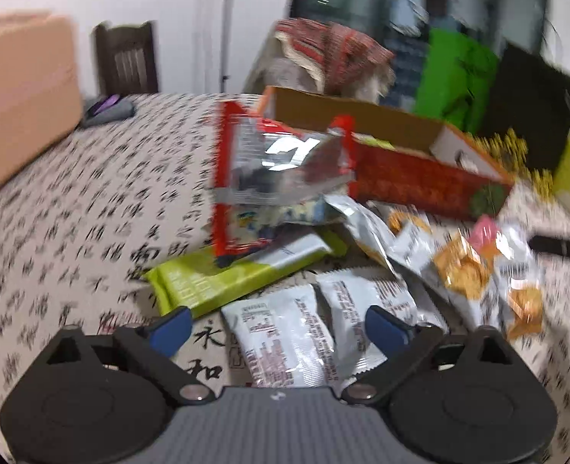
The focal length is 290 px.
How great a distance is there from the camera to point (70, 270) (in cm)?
18.6

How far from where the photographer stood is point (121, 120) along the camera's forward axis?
46.3 centimetres

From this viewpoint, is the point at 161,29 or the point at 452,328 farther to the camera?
the point at 161,29

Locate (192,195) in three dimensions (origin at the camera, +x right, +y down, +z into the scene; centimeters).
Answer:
(-9.5, -3.8, 28.4)

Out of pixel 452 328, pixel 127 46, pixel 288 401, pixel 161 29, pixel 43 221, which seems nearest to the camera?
pixel 288 401

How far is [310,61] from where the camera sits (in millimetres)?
1000

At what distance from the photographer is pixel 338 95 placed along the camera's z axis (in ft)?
3.878

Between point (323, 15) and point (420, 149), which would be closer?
point (420, 149)

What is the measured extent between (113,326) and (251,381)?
9.8 centimetres

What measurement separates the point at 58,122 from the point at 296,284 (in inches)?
18.82

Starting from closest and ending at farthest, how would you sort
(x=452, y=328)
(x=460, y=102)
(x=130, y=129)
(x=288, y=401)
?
(x=288, y=401)
(x=452, y=328)
(x=130, y=129)
(x=460, y=102)

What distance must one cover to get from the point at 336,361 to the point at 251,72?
128.6 cm

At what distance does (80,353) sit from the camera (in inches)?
2.48

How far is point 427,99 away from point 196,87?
5.044ft

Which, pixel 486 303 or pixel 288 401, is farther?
pixel 486 303

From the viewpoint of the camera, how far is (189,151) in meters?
0.364

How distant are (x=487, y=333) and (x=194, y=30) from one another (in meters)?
1.954

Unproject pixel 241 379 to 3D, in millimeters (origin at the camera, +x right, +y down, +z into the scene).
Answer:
(-25, 85, 149)

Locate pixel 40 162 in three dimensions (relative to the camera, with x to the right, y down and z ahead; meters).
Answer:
(-0.388, -0.114, 0.321)

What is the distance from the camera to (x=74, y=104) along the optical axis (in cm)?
37.6

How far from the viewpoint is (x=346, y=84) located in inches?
43.93

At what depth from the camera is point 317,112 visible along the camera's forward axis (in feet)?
1.497

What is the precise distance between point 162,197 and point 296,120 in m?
0.286
